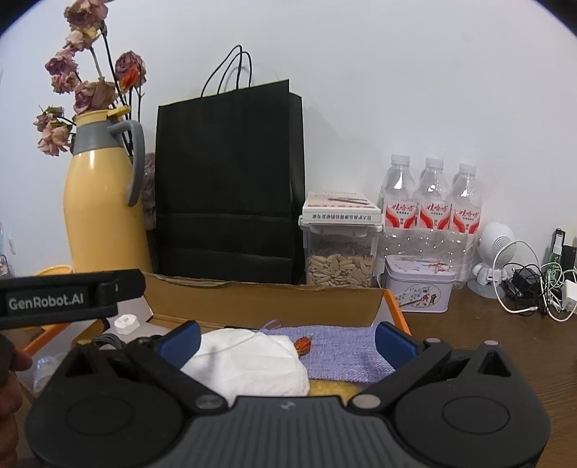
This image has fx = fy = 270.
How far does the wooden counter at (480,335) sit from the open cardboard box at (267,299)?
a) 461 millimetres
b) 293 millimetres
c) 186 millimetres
b)
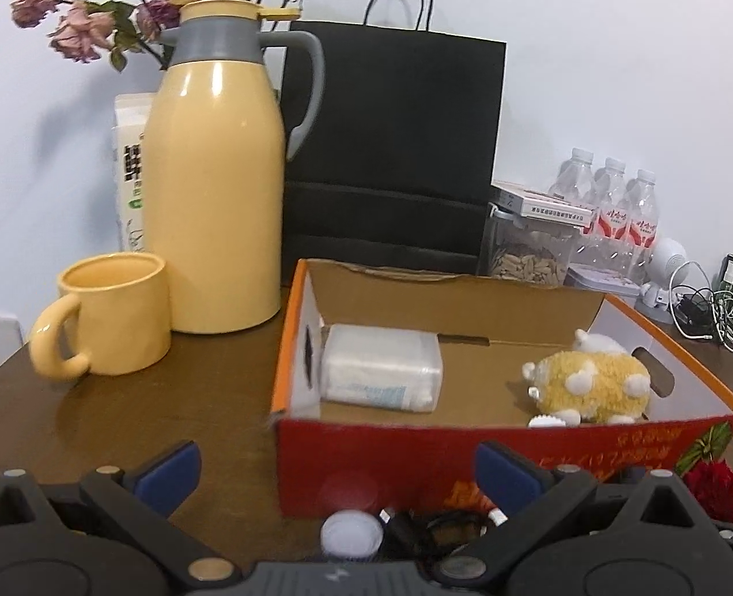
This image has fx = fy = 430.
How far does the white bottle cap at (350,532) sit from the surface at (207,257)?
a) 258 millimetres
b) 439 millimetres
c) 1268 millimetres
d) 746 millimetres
a)
